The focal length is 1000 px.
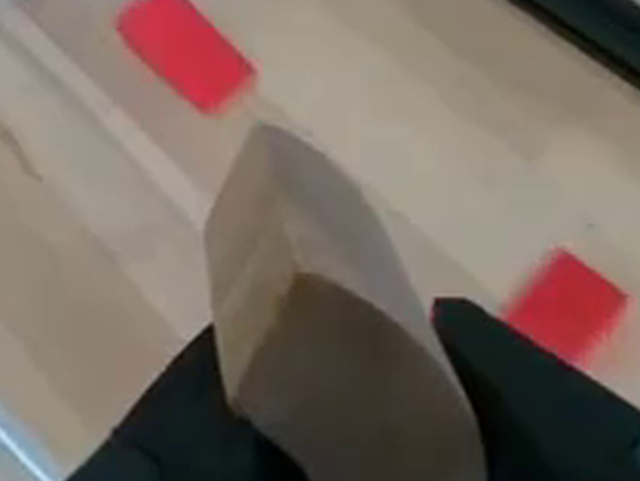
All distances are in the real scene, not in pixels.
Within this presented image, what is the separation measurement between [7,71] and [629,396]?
300mm

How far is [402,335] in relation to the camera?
8.0cm

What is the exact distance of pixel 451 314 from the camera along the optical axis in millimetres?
102

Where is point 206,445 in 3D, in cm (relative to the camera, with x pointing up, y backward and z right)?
(-1.5, -7.3, -0.8)

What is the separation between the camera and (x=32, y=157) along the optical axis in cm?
42.7

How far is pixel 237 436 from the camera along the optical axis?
7.4 centimetres

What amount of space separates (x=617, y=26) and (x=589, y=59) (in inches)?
0.66

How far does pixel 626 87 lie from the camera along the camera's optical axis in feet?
1.284

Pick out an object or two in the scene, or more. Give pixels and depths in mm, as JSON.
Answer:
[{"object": "tan block", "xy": [310, 356], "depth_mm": 79}]

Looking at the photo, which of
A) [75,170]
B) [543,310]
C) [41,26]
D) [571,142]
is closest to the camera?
[543,310]

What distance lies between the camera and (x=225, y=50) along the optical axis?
1.385 ft

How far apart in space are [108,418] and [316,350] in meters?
0.309

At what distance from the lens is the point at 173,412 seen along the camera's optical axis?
0.254ft

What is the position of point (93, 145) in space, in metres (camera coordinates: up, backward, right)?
(0.042, -0.424, -0.099)

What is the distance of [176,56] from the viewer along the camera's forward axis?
42.1 cm

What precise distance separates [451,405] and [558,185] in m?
0.309

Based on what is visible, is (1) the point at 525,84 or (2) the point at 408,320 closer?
(2) the point at 408,320

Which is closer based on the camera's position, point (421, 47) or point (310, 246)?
point (310, 246)
